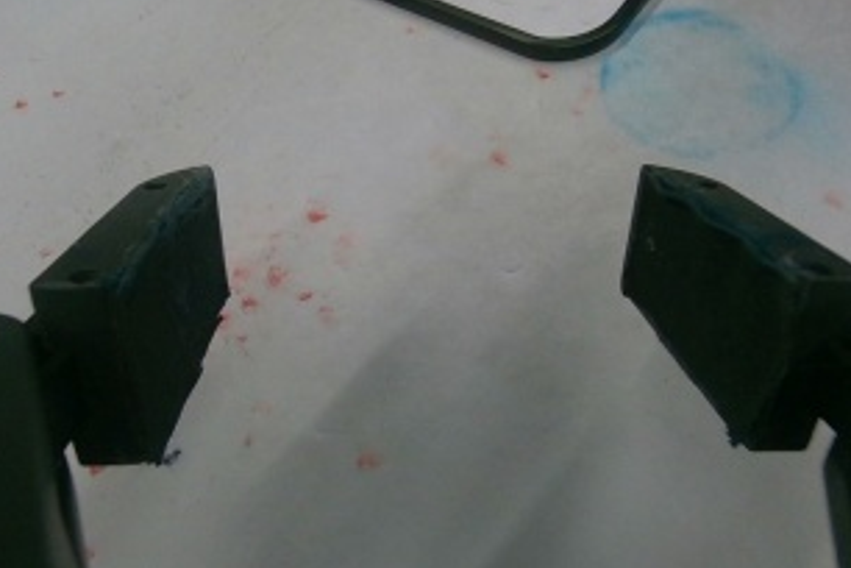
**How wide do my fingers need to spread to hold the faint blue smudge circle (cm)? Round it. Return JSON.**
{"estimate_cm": 4}

